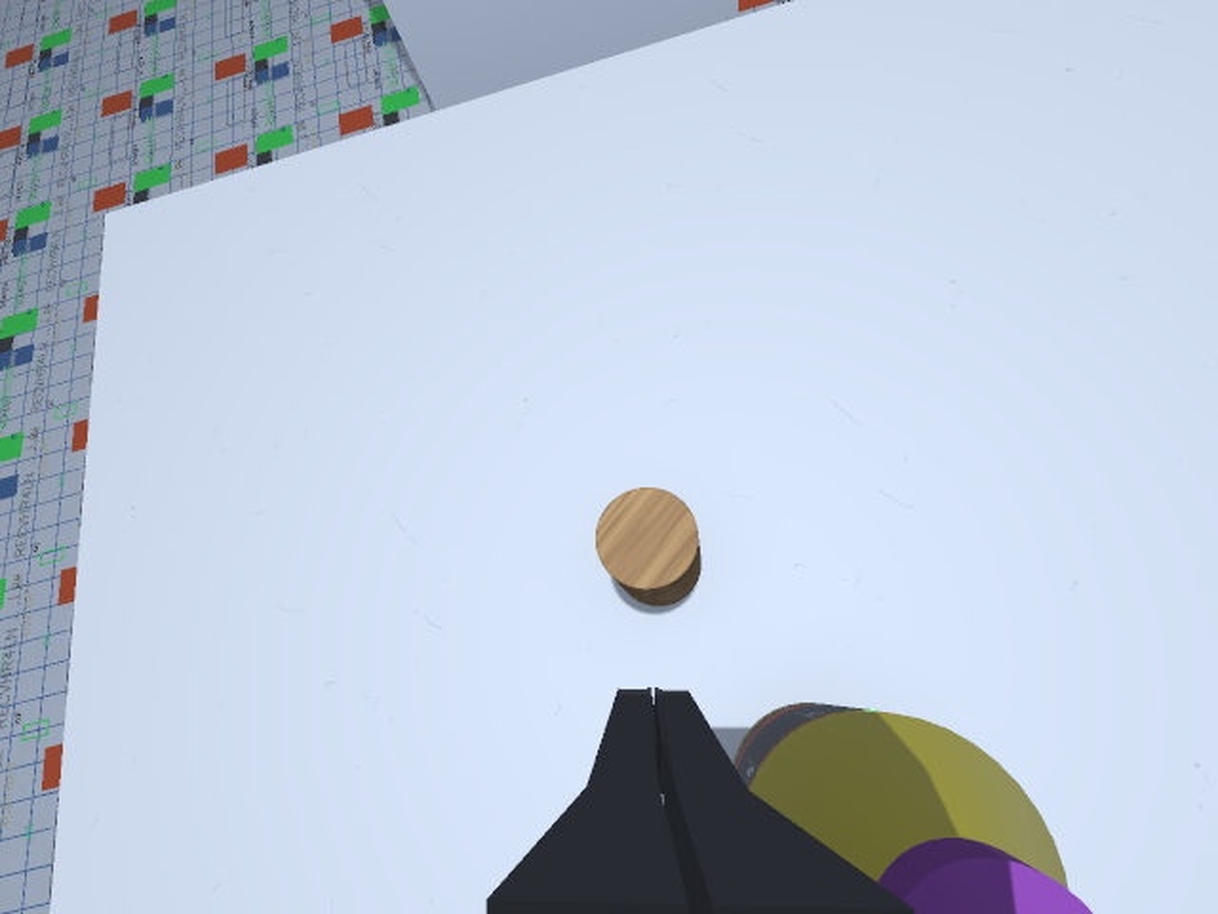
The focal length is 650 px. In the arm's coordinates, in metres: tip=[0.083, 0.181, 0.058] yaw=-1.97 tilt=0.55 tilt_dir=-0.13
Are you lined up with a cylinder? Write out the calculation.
Cylinder: pixel (649, 545)
Spot straight below the gripper: (685, 699)
Error right in the picture ≈ -0.010 m
Error up in the picture ≈ 0.053 m
Picture right, in the arm's axes = (cos(yaw), sin(yaw)) = (cos(-1.97), sin(-1.97)) = (-0.389, -0.921)
Picture up, in the arm's axes = (-sin(yaw), cos(yaw)) = (0.921, -0.389)
Move = error right × picture right + error up × picture up = -0.010 × (-0.389, -0.921) + 0.053 × (0.921, -0.389) = (0.053, -0.011) m
New position = tip + move = (0.083, 0.181) + (0.053, -0.011) = (0.136, 0.170) m
Distance to move = √(0.053² + (-0.011)²) = 0.054 m
Lined up (within 0.02 m)? 0.054 ≥ 0.02, so no
